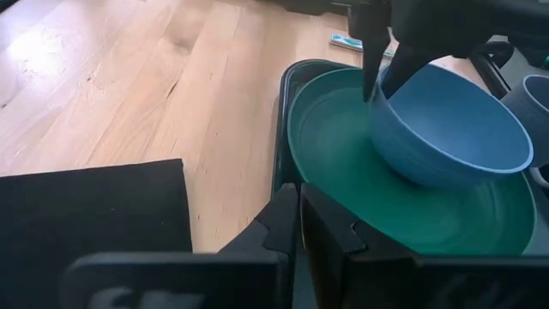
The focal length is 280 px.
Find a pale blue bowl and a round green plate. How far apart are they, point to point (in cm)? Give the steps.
Pale blue bowl: pixel (450, 138), depth ≈ 30.6 cm
Round green plate: pixel (477, 221), depth ≈ 26.5 cm
Difference across the image ≈ 8.2 cm
Depth difference = 30.6 - 26.5 = 4.1 cm
Total distance = sqrt(difference across the image^2 + depth difference^2) = sqrt(8.2^2 + 4.1^2) = 9.2 cm
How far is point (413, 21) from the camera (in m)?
0.173
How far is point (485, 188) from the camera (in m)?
0.287
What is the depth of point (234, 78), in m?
0.349
